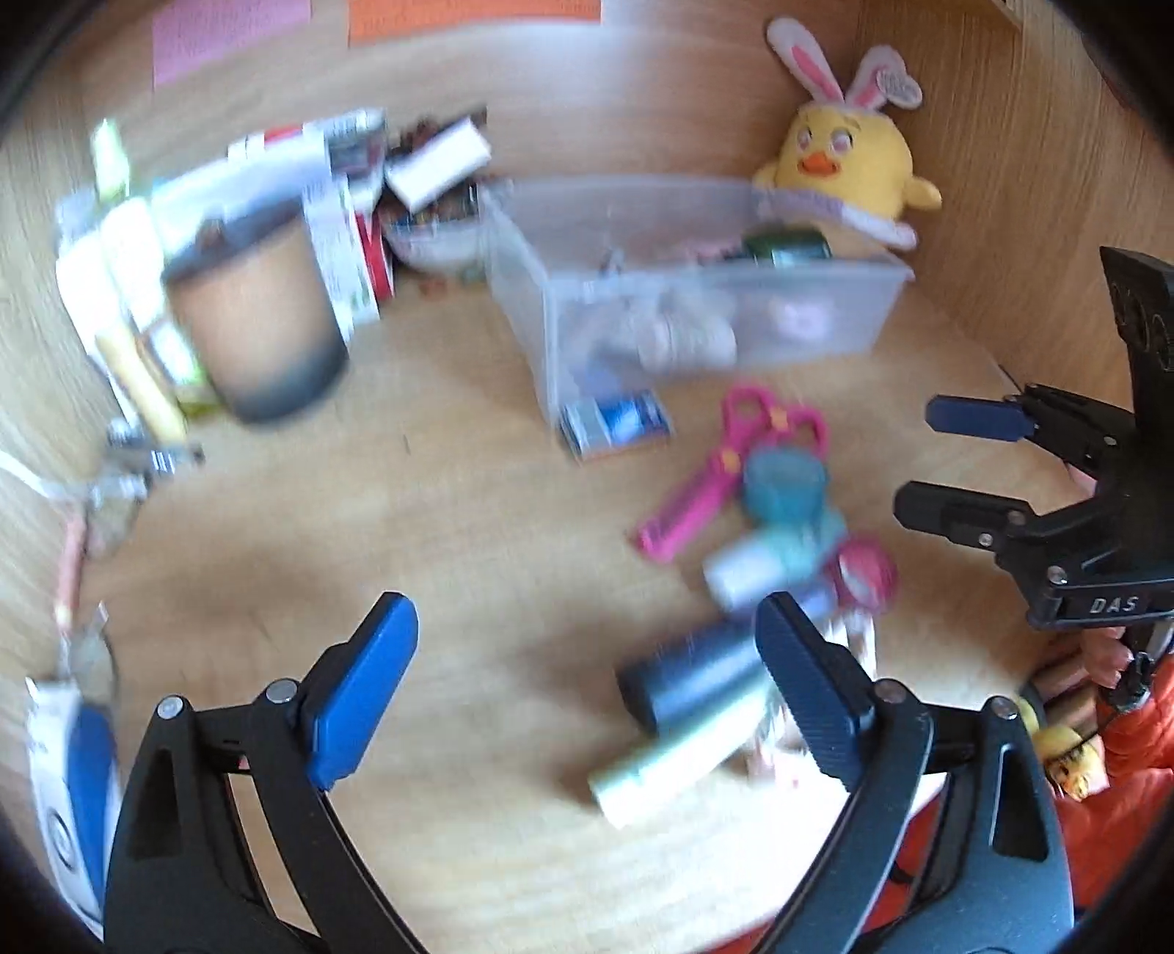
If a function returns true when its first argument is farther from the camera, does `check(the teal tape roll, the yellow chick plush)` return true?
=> No.
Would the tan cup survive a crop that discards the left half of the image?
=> No.
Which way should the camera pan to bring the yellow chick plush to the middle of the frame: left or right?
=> Right.
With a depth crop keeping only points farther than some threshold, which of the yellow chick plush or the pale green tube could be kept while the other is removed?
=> The yellow chick plush.
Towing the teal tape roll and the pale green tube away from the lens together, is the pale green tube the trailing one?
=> Yes.
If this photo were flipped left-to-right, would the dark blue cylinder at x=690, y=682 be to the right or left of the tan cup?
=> Left.
